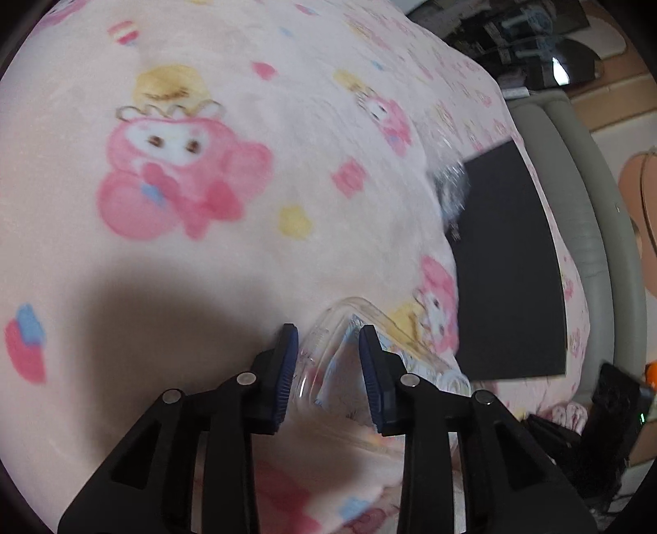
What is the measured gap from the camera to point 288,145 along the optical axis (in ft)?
0.410

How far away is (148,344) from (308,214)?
95mm

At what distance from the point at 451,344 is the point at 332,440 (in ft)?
0.443

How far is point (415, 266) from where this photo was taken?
0.173m

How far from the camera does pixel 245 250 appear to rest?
0.103 m

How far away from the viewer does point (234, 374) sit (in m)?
0.090

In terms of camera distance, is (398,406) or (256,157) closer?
(398,406)

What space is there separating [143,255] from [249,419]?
0.221 feet

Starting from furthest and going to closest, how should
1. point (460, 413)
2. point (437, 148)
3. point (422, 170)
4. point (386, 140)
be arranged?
point (437, 148) → point (422, 170) → point (386, 140) → point (460, 413)

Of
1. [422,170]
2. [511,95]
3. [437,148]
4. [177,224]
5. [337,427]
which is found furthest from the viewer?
[511,95]

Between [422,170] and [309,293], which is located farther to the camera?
[422,170]

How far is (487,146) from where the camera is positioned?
0.500 m

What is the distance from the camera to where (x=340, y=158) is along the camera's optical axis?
145mm

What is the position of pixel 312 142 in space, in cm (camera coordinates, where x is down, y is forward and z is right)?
(-7.3, 13.4, -0.9)

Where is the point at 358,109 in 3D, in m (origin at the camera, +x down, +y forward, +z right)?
(-0.135, 0.184, 0.027)

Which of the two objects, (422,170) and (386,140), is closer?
(386,140)

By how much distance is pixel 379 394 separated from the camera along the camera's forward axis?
0.073 m

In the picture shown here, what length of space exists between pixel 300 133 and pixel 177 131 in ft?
0.228

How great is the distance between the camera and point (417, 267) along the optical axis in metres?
0.175

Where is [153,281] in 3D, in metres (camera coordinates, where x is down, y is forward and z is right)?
(0.005, 0.076, -0.063)

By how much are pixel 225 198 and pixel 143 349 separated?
0.070m

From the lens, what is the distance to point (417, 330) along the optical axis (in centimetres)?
16.2

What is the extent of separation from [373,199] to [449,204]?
0.125m
